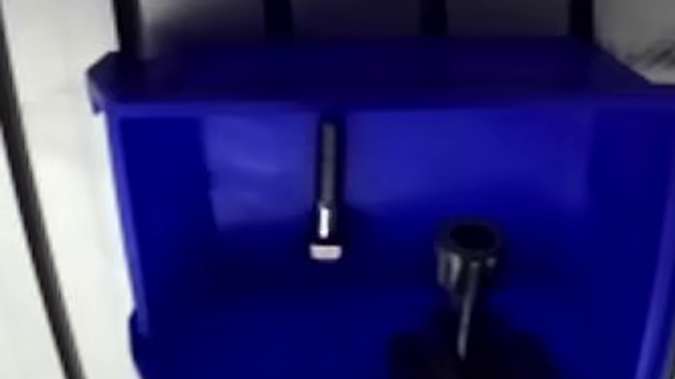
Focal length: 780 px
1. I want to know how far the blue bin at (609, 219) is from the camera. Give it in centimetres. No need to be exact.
25 centimetres
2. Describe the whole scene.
A blue bin fills most of the blurry view, with a pale surface and a dark cable-like line to its left. Inside are a slim dark rod with a shiny, light-coloured tip and a dark, hollow round piece with a thin stem. A dark shadow or shape lies near the bottom of the view.
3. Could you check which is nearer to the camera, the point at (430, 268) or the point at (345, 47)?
The point at (345, 47)
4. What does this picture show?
It shows the inside of a blue plastic bin holding a thin dark rod with a shiny end and a dark ring-shaped part with a thin stem.
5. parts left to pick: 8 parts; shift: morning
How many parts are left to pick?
There are 8 parts left to pick.
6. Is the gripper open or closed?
I can't tell, because no gripper fingers can be clearly made out in the photo.
